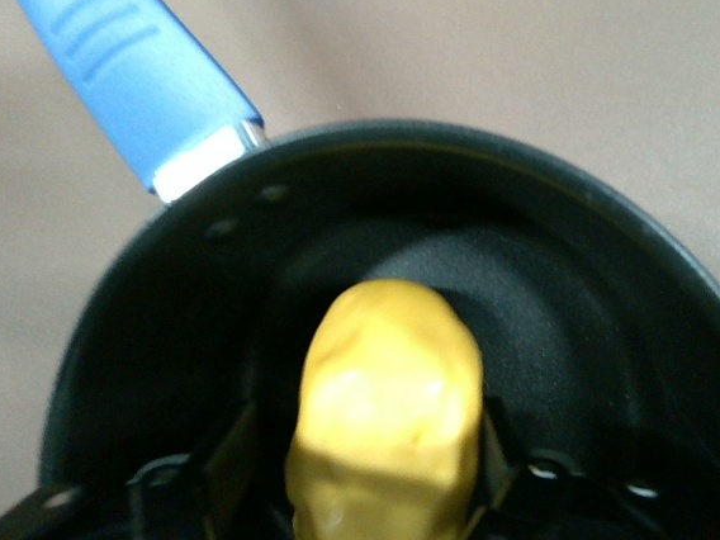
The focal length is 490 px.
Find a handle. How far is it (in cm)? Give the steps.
Location: (124, 57)
Edges: (64, 75), (163, 2)
Size in the image = sqrt((163 - 64)**2 + (75 - 2)**2) = 123 px
Actual size ~ 3.1 cm
Depth = focal length * actual size / size in the image = 490 * 3.1 / 123 = 12.3 cm
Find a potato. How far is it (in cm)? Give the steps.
Location: (387, 420)
Edges: (299, 407), (482, 414)
Size in the image = sqrt((482 - 299)**2 + (414 - 407)**2) = 183 px
Actual size ~ 5.1 cm
Depth = focal length * actual size / size in the image = 490 * 5.1 / 183 = 13.7 cm
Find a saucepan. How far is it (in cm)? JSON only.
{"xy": [600, 350], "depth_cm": 16.7}
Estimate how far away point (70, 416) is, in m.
0.120
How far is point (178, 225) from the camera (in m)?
0.119
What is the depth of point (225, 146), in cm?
12.5
